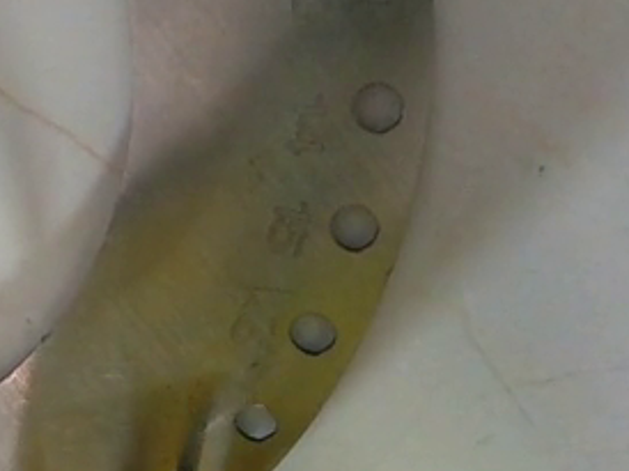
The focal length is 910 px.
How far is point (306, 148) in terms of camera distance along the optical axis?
8.5 cm

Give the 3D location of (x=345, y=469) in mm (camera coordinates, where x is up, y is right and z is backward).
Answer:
(-24, 3, -96)

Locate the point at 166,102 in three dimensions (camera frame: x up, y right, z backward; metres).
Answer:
(0.013, -0.014, -0.084)

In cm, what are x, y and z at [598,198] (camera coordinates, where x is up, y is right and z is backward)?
(0.3, 2.5, -8.7)

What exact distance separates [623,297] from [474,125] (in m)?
0.022

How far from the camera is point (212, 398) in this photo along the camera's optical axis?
9.2 centimetres

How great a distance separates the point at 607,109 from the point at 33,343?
0.060 m

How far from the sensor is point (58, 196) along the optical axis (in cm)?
8.7

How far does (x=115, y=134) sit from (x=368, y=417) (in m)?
0.038

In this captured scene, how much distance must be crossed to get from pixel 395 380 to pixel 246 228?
22mm

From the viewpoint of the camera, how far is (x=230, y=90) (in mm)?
83

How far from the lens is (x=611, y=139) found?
0.278ft

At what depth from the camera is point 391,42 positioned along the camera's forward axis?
0.081 m

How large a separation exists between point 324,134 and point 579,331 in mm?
31

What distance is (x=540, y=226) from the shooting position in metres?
0.087

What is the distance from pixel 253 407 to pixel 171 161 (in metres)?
0.026

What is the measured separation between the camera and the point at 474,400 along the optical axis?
0.093 m

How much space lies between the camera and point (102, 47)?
3.25 inches
